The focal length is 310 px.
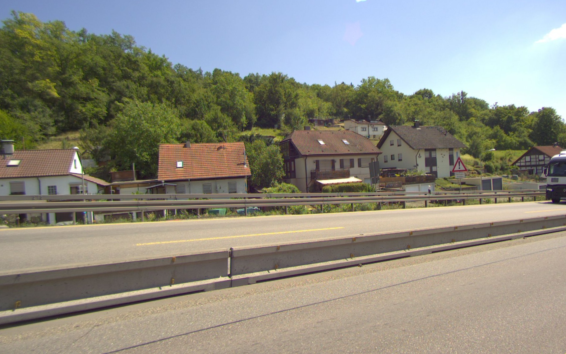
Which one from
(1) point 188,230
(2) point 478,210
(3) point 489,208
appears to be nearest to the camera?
(1) point 188,230

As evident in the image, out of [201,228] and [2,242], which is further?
[201,228]

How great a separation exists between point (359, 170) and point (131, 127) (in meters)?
32.4

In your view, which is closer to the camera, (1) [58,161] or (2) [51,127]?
(1) [58,161]

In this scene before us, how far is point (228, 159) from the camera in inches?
1533

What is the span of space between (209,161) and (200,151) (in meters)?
1.93

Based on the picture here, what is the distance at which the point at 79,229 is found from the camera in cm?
837

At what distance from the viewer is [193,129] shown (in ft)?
155

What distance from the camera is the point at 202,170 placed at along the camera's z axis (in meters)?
36.7

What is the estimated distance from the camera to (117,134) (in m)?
44.7

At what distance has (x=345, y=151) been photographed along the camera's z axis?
1653 inches

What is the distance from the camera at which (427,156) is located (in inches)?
2262

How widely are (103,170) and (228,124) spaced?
2162 centimetres

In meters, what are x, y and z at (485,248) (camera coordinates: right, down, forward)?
(4.32, 1.47, 6.45)

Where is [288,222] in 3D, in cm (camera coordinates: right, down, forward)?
(19, 148, 1041)

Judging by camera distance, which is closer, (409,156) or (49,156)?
(49,156)

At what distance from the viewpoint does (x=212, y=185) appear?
37322 millimetres

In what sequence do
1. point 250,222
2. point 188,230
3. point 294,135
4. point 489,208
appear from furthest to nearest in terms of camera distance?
point 294,135 > point 489,208 > point 250,222 > point 188,230

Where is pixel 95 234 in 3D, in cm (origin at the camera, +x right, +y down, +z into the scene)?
(-474, 138, 783)

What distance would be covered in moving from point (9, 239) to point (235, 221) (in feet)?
18.7

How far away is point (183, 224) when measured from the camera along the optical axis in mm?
9617

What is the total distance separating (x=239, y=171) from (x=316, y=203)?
23.1m

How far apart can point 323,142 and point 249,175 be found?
11340 millimetres
